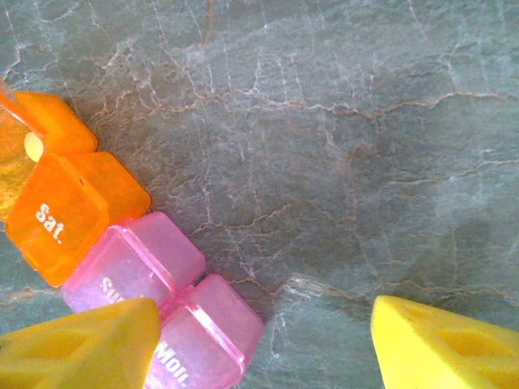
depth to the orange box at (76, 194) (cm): 9.3
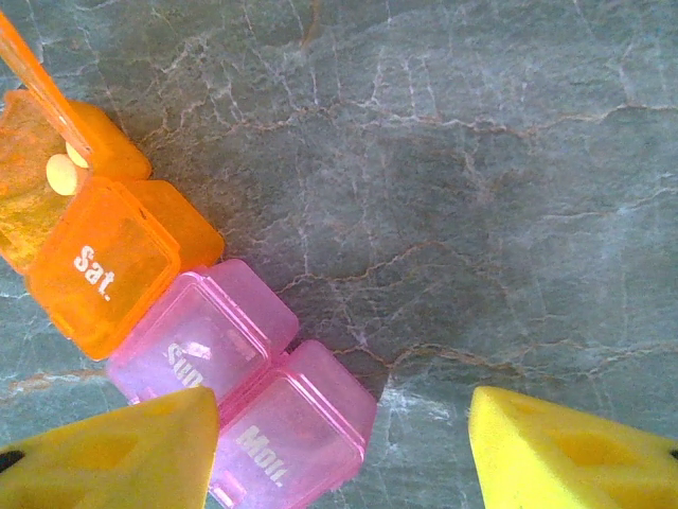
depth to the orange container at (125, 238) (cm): 9.1
